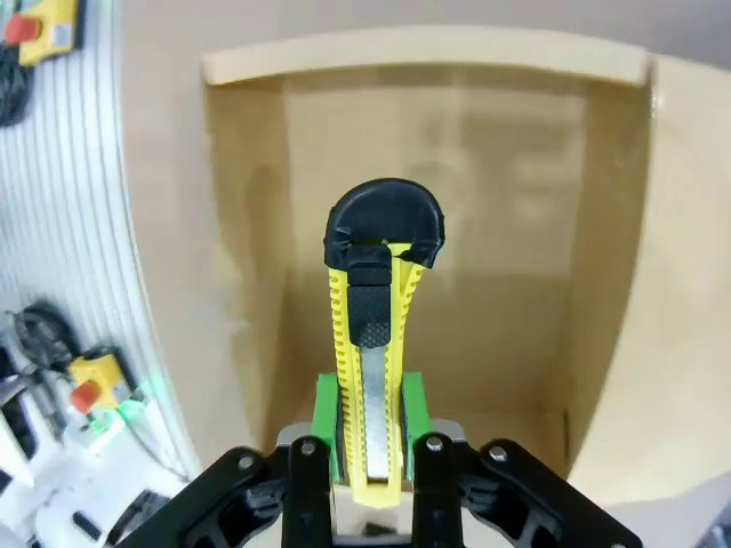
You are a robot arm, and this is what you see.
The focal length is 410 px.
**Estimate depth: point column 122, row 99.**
Relative to the camera, point column 122, row 99 sits at a depth of 9.8 inches.

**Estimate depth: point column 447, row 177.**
Relative to the camera, point column 447, row 177 sits at a depth of 9.1 inches.

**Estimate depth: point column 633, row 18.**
Relative to the camera, point column 633, row 18 sits at a depth of 6.7 inches.

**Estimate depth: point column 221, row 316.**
Relative to the camera, point column 221, row 316 sits at a depth of 7.8 inches.

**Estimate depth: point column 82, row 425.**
Relative to the camera, point column 82, row 425 sits at a depth of 22.1 inches.

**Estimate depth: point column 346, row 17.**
Relative to the camera, point column 346, row 17 sits at a depth of 8.1 inches.

